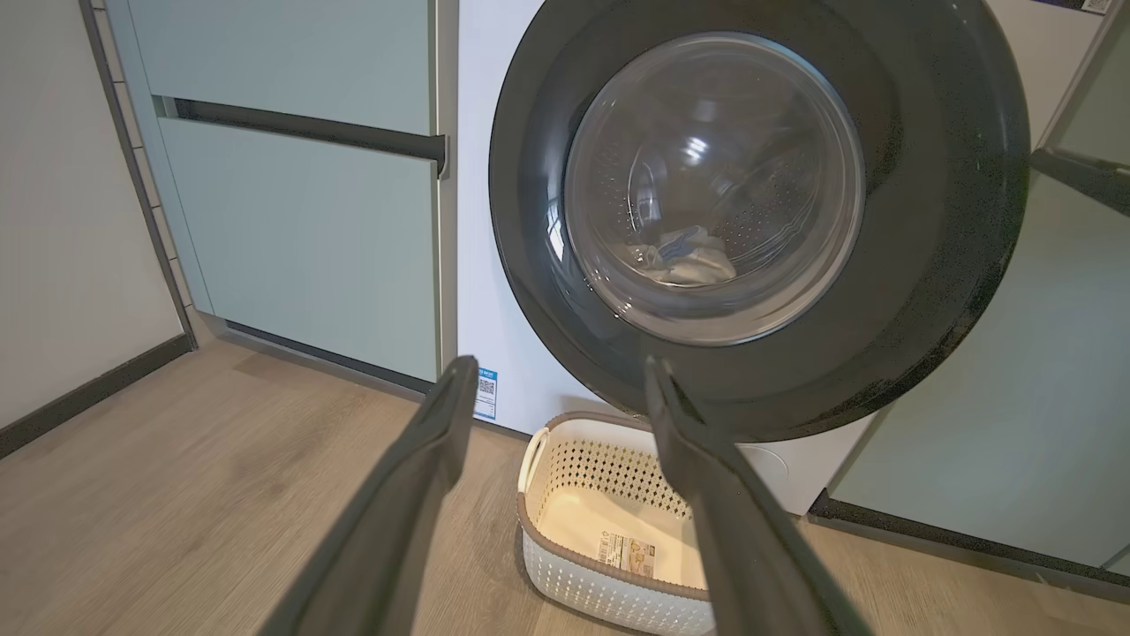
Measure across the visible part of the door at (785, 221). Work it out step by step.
True span ≈ 47.4 cm
Opposite edges: (493, 221), (1021, 221)
Span in pixels = 1021 - 493 = 528 px
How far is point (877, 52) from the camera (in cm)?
28.2
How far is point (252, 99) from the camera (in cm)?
59.5
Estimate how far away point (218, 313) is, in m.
0.864
